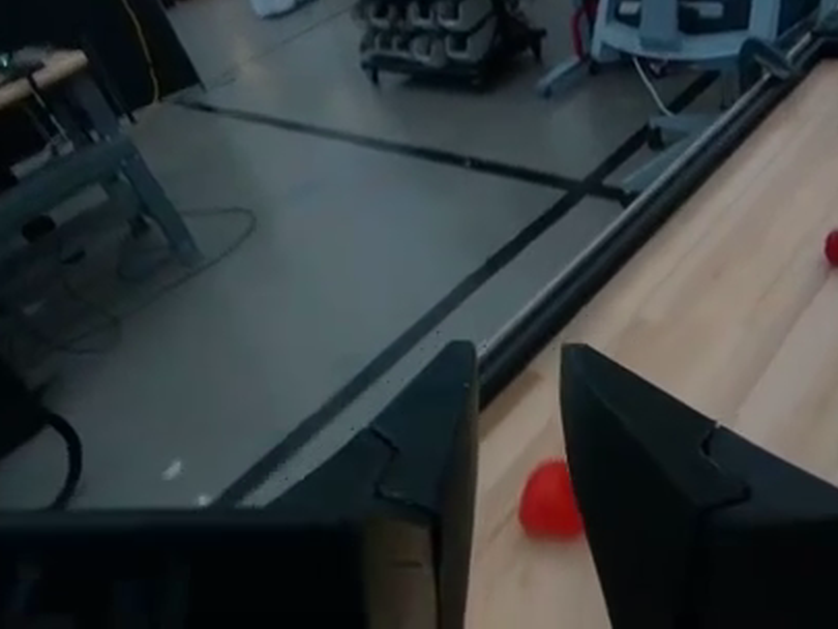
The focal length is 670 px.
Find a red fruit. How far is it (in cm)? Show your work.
Location: (547, 507)
Edges: (536, 468), (555, 536)
Span in the image = √((555 − 536)² + (536 − 468)²) = 71 px
True span ≈ 3.5 cm
Depth = focal length × true span ÷ span in the image = 670 × 3.5 ÷ 71 = 33.0 cm
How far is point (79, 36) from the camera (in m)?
4.07
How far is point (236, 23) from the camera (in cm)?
583.4
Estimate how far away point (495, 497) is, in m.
0.38
